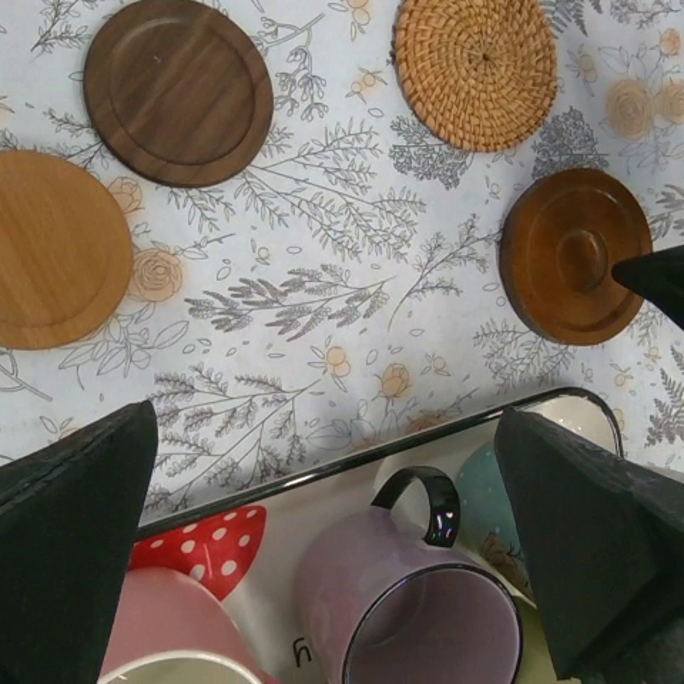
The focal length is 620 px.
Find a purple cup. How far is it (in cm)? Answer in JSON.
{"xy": [408, 613], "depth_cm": 34.2}
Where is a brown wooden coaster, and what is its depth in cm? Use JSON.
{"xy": [22, 234], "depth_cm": 27.6}
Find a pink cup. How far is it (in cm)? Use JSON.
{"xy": [177, 644], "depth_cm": 21.5}
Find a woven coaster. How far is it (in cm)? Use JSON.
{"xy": [475, 50], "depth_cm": 35.0}
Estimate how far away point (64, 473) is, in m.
0.099
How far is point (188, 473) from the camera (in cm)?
31.3
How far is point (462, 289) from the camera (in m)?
0.361
